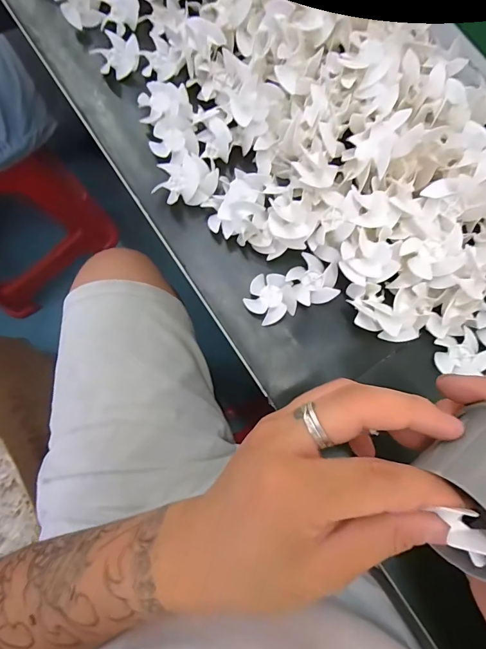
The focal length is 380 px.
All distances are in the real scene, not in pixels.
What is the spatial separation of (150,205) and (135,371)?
183 mm

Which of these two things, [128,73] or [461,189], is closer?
[461,189]

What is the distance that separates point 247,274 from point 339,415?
185 mm

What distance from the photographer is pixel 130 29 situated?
0.35 metres

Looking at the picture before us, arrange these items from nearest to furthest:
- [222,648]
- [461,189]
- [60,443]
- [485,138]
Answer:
[222,648], [461,189], [485,138], [60,443]

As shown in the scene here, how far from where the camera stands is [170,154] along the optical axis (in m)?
0.33

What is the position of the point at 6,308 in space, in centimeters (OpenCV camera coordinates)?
(-63.8, -4.4, 102.6)

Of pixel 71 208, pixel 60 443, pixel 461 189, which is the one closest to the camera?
pixel 461 189

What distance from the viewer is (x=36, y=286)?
102.8 centimetres

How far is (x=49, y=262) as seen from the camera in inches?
39.46

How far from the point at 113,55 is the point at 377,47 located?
0.751 ft

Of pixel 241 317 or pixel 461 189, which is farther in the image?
pixel 241 317

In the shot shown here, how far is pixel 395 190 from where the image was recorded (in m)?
0.28

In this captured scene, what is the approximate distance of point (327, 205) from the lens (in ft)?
0.97

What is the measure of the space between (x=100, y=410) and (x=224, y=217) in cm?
25.2

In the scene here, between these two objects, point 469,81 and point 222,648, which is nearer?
point 222,648

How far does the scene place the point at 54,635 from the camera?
230 millimetres

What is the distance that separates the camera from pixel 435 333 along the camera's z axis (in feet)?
0.97

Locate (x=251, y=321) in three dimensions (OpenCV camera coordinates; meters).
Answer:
(0.007, -0.002, 0.316)

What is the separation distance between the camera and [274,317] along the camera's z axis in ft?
1.01

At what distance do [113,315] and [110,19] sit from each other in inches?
10.97

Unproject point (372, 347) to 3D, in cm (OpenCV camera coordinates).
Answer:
(10.6, 1.9, 31.1)

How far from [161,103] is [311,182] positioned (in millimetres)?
154
